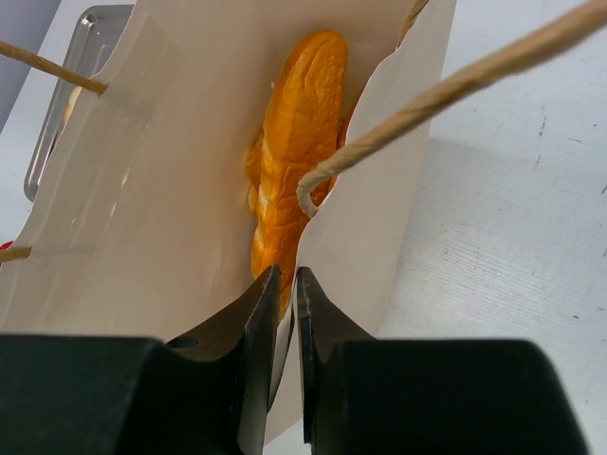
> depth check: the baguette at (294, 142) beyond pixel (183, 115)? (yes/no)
Yes
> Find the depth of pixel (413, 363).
0.032m
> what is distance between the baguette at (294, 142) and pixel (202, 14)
0.100m
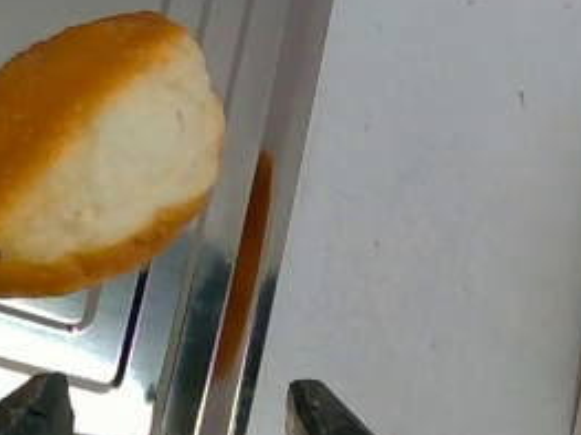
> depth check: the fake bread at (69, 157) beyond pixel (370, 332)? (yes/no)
No
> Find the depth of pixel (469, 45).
0.551m
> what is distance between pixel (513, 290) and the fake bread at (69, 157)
0.328m
